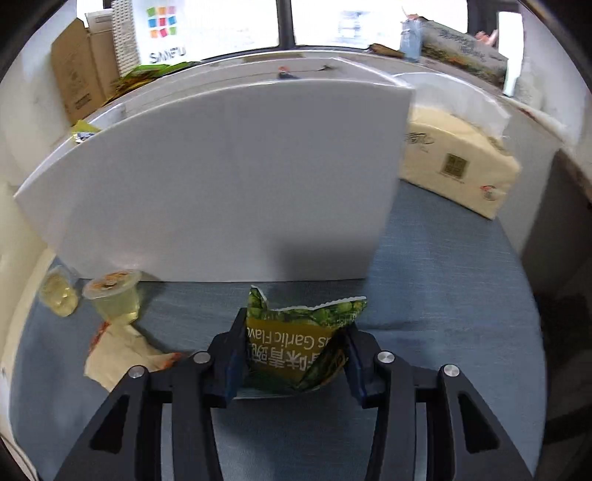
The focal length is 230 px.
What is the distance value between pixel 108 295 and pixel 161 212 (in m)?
0.077

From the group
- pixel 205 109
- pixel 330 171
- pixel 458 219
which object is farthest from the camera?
pixel 458 219

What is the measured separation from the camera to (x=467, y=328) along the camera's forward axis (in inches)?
4.68

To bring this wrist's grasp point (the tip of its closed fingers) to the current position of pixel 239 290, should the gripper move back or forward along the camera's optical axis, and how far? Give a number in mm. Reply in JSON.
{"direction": "forward", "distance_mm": 22}

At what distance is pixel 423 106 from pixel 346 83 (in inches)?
7.96

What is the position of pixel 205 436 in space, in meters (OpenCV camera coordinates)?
(-0.023, 0.048, 0.043)

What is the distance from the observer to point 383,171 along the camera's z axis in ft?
0.276

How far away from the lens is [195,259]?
133mm

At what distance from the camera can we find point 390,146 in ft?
0.245

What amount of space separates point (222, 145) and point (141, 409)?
3.76 inches

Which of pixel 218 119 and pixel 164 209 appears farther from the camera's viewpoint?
pixel 164 209

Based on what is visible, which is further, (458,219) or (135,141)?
(458,219)

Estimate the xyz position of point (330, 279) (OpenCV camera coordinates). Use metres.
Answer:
(0.026, 0.016, 0.151)

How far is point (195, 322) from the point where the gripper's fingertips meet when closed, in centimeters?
6.7

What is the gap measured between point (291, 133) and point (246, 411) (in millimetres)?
136

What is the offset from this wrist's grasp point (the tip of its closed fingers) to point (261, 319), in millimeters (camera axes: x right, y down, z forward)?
(-14, -8, -31)

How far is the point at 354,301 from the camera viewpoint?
106 mm

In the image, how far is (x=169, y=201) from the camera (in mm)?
95

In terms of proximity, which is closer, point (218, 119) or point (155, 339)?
point (218, 119)

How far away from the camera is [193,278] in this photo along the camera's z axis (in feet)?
0.500

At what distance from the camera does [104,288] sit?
117 mm

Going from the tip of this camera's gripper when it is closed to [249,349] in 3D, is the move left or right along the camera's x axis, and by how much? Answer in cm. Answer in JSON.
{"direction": "left", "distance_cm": 2.0}

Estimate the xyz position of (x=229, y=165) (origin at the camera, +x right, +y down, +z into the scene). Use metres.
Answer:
(-0.025, -0.036, 0.082)

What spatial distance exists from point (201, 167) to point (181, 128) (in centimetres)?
1.9

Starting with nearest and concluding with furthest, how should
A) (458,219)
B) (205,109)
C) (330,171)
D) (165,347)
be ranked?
(205,109)
(330,171)
(165,347)
(458,219)

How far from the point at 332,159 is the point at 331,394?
0.117 metres

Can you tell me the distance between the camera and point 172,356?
112 millimetres
